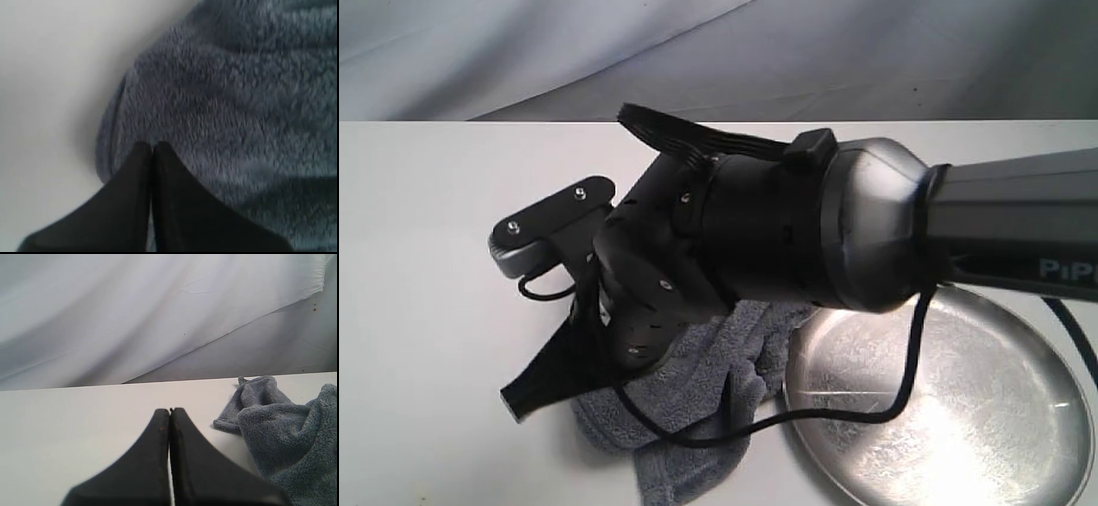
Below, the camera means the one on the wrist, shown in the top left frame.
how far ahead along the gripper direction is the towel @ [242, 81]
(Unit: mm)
37
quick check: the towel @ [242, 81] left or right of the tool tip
right
